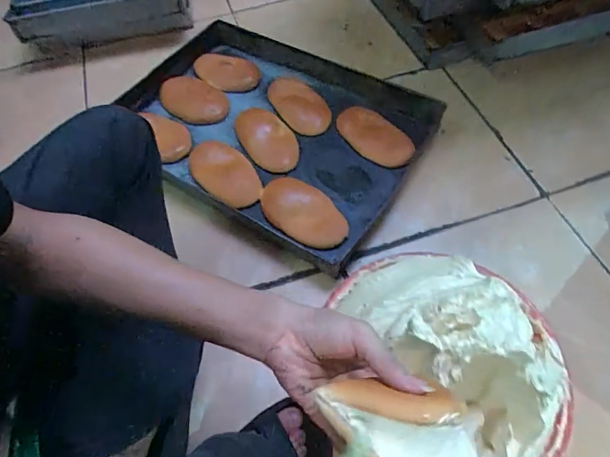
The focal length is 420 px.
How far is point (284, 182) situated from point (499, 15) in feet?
1.736

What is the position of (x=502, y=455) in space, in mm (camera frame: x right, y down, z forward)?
(214, 247, 466)

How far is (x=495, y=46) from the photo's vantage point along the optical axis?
0.877 meters

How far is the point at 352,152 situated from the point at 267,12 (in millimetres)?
579

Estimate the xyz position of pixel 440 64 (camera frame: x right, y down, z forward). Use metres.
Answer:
(0.305, -0.370, 0.948)

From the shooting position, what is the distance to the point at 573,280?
679mm

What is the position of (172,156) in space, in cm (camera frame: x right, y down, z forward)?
(-27.6, -15.0, 86.9)

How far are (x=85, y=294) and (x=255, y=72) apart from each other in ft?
2.525

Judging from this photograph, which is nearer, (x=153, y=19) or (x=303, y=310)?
(x=303, y=310)

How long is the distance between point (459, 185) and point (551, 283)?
226mm

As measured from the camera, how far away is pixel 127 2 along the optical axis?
0.986 metres

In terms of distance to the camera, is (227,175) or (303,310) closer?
(303,310)

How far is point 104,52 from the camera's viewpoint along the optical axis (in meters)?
1.085

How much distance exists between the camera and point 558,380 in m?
0.496

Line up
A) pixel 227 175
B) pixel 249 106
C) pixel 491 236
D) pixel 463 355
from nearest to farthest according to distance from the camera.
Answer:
pixel 463 355 → pixel 491 236 → pixel 227 175 → pixel 249 106

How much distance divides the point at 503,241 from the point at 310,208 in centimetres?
33.8

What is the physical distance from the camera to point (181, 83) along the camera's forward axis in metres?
0.946

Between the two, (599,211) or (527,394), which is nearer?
(527,394)

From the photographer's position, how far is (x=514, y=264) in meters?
0.702

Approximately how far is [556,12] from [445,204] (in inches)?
21.01

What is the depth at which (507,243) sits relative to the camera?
2.382ft

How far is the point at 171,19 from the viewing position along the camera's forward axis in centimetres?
105.2

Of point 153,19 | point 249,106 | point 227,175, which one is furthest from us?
point 153,19
